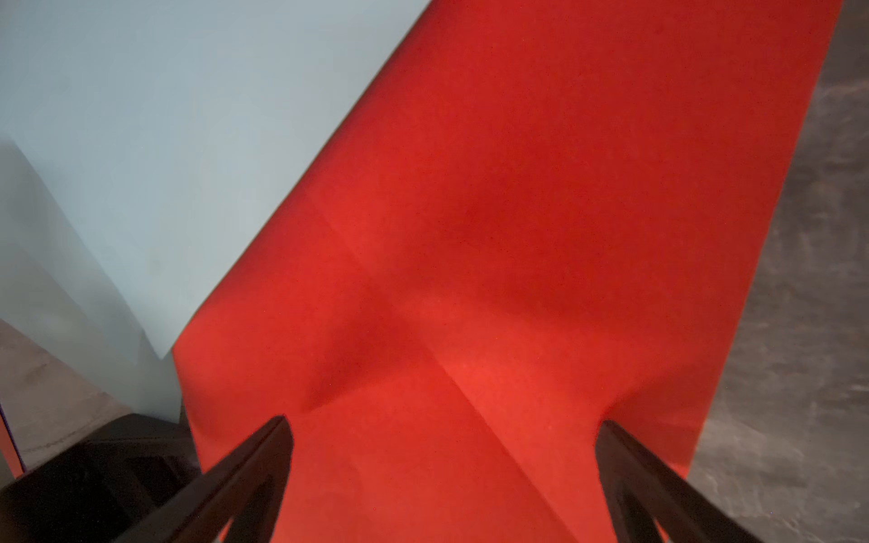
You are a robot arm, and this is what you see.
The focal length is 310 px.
Q1. Left or right: where is the red paper seen at [490, 283] relative to the jaws?
(A) right
(B) left
A1. (A)

Q2. In the direction the fingers point, how far is the red paper seen at [490, 283] ahead of the jaws in inches?
A2. 0.4 inches

